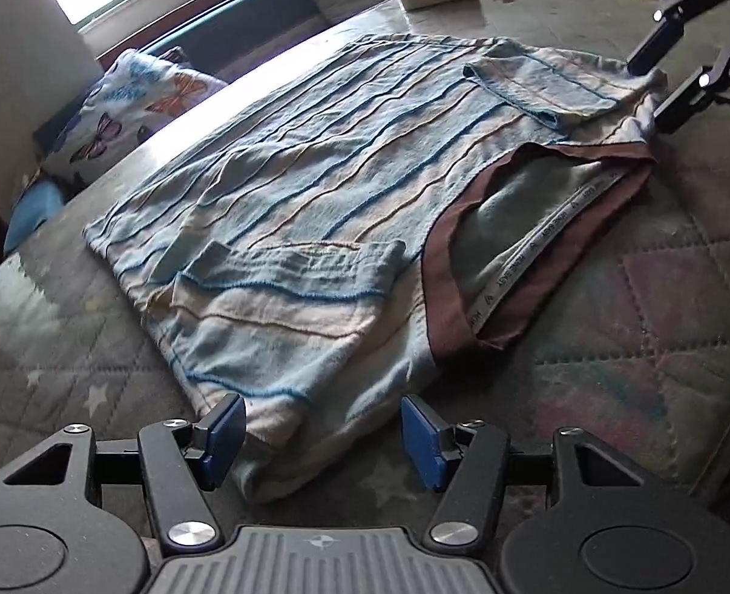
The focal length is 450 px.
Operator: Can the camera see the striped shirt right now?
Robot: Yes
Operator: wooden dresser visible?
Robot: No
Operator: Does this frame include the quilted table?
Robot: Yes
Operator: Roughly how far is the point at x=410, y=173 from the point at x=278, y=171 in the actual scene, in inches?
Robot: 4.8
